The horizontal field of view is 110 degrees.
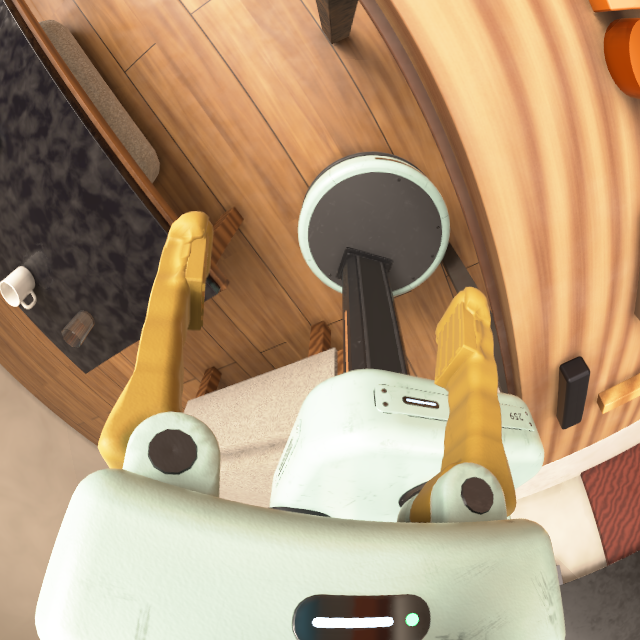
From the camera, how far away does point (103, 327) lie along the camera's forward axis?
828mm

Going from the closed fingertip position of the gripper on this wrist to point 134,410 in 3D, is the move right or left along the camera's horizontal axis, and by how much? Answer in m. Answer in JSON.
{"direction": "left", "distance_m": 0.044}

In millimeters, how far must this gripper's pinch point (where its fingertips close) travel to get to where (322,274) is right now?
826

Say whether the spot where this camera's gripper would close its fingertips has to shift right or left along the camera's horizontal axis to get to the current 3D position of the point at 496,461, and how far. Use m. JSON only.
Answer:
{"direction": "right", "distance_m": 0.039}

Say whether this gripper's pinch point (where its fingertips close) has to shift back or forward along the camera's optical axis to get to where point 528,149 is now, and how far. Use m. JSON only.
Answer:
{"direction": "forward", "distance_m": 0.054}

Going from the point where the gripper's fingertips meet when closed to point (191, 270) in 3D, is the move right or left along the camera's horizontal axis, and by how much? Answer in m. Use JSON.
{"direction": "left", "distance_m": 0.045}

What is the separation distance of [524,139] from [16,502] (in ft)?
9.972

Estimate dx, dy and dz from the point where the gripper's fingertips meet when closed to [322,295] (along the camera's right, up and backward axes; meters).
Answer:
(0.003, 0.074, -1.107)

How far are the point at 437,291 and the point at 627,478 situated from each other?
1418 mm

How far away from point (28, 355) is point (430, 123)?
2500mm

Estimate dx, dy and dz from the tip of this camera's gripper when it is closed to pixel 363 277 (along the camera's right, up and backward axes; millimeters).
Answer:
(101, 86, -672)

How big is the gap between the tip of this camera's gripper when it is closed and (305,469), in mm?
186

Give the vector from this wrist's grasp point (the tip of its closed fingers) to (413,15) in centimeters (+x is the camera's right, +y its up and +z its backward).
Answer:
(5.3, 17.3, -0.6)

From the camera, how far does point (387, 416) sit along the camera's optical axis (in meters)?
0.236

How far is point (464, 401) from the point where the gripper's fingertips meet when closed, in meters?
0.070

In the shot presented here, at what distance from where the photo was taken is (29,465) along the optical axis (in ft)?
5.478

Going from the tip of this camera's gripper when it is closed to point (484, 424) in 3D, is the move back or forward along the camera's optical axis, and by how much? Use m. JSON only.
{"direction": "back", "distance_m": 0.053}

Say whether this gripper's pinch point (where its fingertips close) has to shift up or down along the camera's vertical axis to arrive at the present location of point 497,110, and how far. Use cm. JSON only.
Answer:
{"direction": "up", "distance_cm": 12.7}

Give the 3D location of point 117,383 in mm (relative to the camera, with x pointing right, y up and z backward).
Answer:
(-1191, -373, -1684)

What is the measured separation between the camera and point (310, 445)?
24.5 cm
